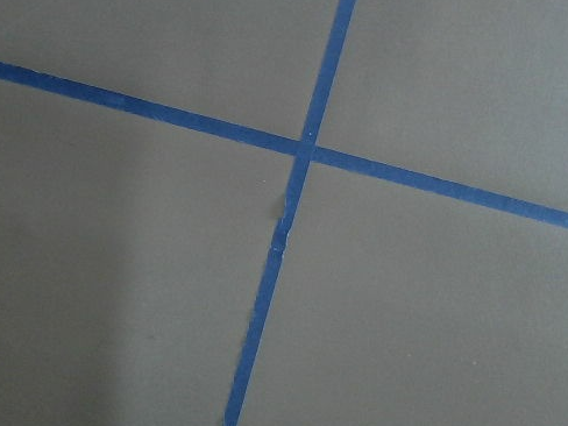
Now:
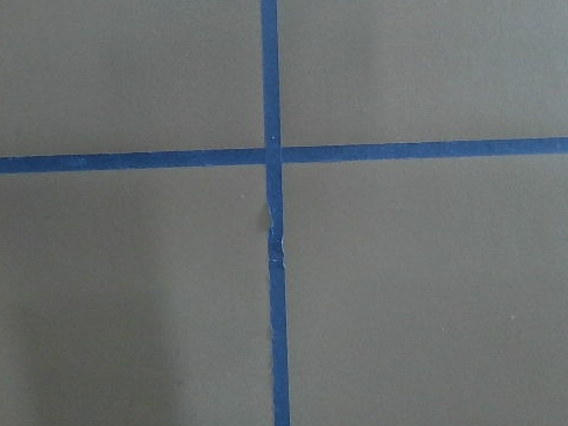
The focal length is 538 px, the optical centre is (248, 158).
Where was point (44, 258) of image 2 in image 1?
[57, 184]
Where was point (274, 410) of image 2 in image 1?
[232, 386]
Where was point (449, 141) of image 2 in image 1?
[471, 187]
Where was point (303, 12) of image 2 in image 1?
[376, 22]
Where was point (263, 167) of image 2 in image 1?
[292, 158]
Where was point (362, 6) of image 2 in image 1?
[433, 34]
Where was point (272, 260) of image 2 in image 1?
[273, 248]
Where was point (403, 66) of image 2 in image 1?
[452, 104]
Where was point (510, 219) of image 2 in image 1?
[501, 274]
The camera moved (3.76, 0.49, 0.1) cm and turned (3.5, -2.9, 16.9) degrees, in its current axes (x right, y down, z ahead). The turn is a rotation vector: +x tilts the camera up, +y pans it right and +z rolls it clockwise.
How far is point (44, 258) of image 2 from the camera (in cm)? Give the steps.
In image 1: (57, 184)
Lens distortion: small
Without the rotation = (57, 184) rotated by (-3.5, 2.9, -16.9) degrees = (106, 266)
Shift in x = 106 - 44 = 62 px
Pixels from centre = 106 - 248 = -142 px
Depth = (focal length * move right - pixels from centre * move ahead) / shift = (538 * 3.76 - (-142) * 0.1) / 62 = (2022.88 - (-14.2)) / 62 = 2037.08 / 62 = 32.9 cm
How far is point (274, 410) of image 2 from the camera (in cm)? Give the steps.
In image 1: (232, 386)
Lens distortion: small
Without the rotation = (232, 386) rotated by (-3.5, 2.9, -16.9) degrees = (333, 417)
Shift in x = 333 - 274 = 59 px
Pixels from centre = 333 - 248 = 85 px
Depth = (focal length * move right - pixels from centre * move ahead) / shift = (538 * 3.76 - 85 * 0.1) / 59 = (2022.88 - 8.5) / 59 = 2014.38 / 59 = 34.1 cm
